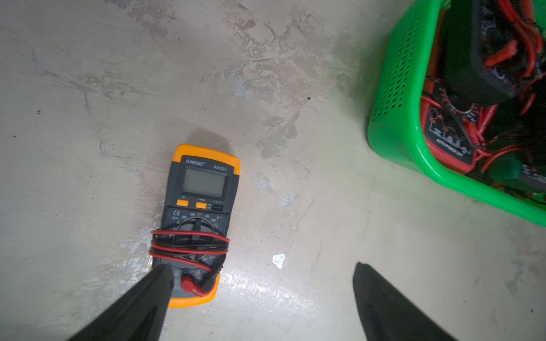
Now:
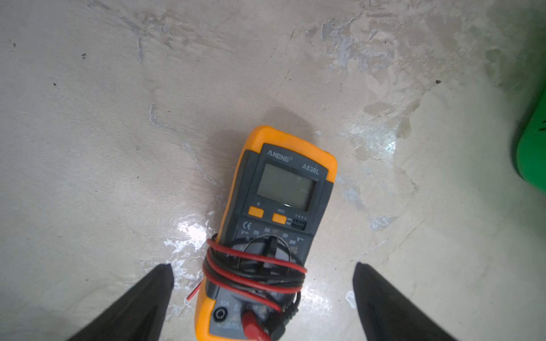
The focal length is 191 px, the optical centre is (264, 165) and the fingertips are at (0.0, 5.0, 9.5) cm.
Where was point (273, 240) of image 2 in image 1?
[198, 220]
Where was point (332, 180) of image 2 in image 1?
[238, 174]
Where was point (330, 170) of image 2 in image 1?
[235, 166]
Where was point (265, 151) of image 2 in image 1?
[184, 160]
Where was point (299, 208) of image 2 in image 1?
[218, 196]
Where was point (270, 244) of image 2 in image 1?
[195, 223]
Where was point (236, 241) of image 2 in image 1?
[170, 225]
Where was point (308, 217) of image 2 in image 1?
[223, 201]
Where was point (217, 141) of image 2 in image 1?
[156, 160]
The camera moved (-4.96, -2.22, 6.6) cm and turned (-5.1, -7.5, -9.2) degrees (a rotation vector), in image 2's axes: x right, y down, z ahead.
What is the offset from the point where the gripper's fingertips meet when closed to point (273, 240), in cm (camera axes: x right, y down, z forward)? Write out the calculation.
Match in image 1: (198, 220)
Lens distortion: small
Corrected for the turn = (198, 220) rotated by (5.1, 7.5, 9.2) degrees = (220, 192)
Disparity in x = 220 − 273 = -53 px
Pixels from centre = 220 − 264 = -44 px
Depth = (focal length × move right − pixels from centre × move ahead) / disparity = (191 × (-4.96) − (-44) × 6.6) / (-53) = (-947.36 − (-290.4)) / (-53) = -656.96 / (-53) = 12.4 cm
Right of the camera ≈ 0.6 cm
Down from the camera ≈ 4.6 cm
Offset = (right, down, depth) − fingertips = (0.6, 4.6, 12.4) − (0.0, 5.0, 9.5) = (0.6, -0.4, 2.9) cm
Between the fingers? no
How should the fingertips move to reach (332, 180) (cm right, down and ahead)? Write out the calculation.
Match in image 1: (238, 174)
Lens distortion: small
Corrected for the turn = (238, 174) rotated by (5.1, 7.5, 9.2) degrees = (263, 155)
Disparity in x = 263 − 332 = -69 px
Pixels from centre = 263 − 264 = -1 px
Depth = (focal length × move right − pixels from centre × move ahead) / disparity = (191 × (-4.96) − (-1) × 6.6) / (-69) = (-947.36 − (-6.6)) / (-69) = -940.76 / (-69) = 13.6 cm
Right of the camera = (x − centre x) × depth / focal length = (332 − 264) × 13.6 / 191 = 4.8 cm
Down from the camera = (y − centre y) × depth / focal length = (180 − 165) × 13.6 / 191 = 1.1 cm
Offset = (right, down, depth) − fingertips = (4.8, 1.1, 13.6) − (0.0, 5.0, 9.5) = (4.8, -3.9, 4.1) cm
Between the fingers? no
